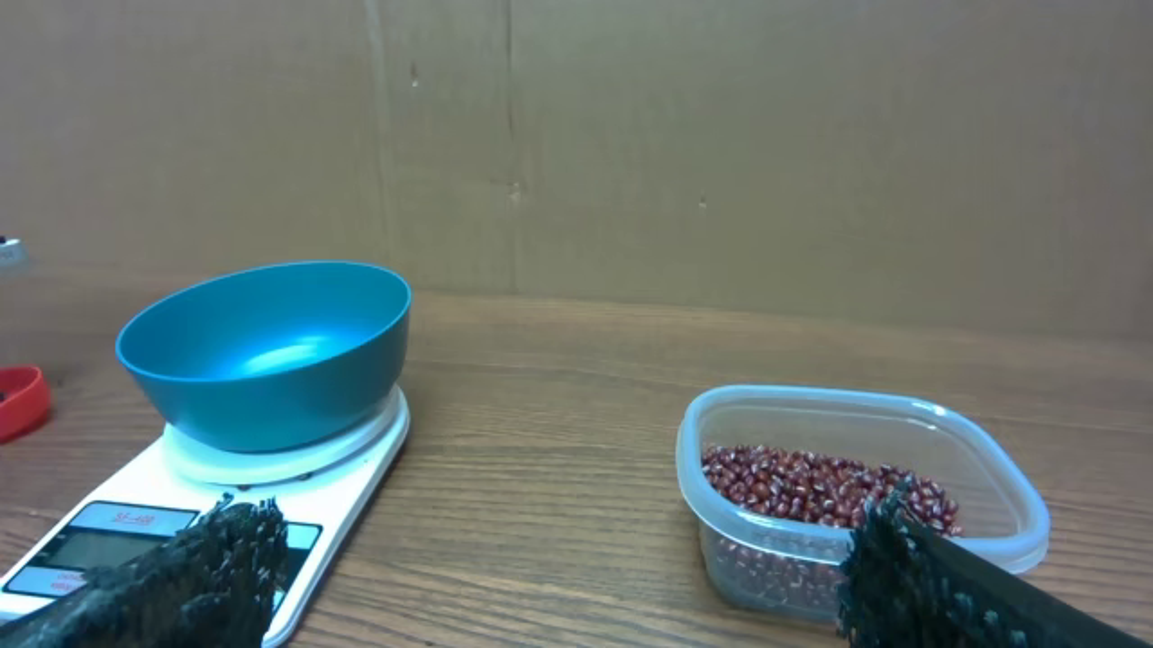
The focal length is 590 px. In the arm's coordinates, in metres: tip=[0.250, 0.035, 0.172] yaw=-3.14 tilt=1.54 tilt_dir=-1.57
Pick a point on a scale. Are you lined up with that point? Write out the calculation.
Scale: pixel (166, 488)
Where the gripper would land, going straight down: below the image
Offset right in the image ≈ -0.234 m
Offset up in the image ≈ 0.184 m
Image right, in the arm's axes = (cos(yaw), sin(yaw)) = (cos(-3.14), sin(-3.14)) = (-1.000, -0.002)
Image up, in the arm's axes = (-sin(yaw), cos(yaw)) = (0.002, -1.000)
Move = offset right × image right + offset up × image up = -0.234 × (-1.000, -0.002) + 0.184 × (0.002, -1.000) = (0.234, -0.184) m
New position = tip + move = (0.250, 0.035) + (0.234, -0.184) = (0.484, -0.149) m
Distance to move = √(0.234² + (-0.184)²) = 0.298 m
Lined up (within 0.02 m)? 0.298 ≥ 0.02, so no
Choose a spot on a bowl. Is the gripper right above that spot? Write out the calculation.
Bowl: pixel (262, 357)
Where the gripper would land, going straight down: below the image
Offset right in the image ≈ -0.227 m
Offset up in the image ≈ 0.296 m
Image right, in the arm's axes = (cos(yaw), sin(yaw)) = (cos(-3.14), sin(-3.14)) = (-1.000, -0.002)
Image up, in the arm's axes = (-sin(yaw), cos(yaw)) = (0.002, -1.000)
Move = offset right × image right + offset up × image up = -0.227 × (-1.000, -0.002) + 0.296 × (0.002, -1.000) = (0.228, -0.296) m
New position = tip + move = (0.250, 0.035) + (0.228, -0.296) = (0.478, -0.261) m
Distance to move = √(0.228² + (-0.296)²) = 0.374 m
Lined up (within 0.02 m)? 0.374 ≥ 0.02, so no
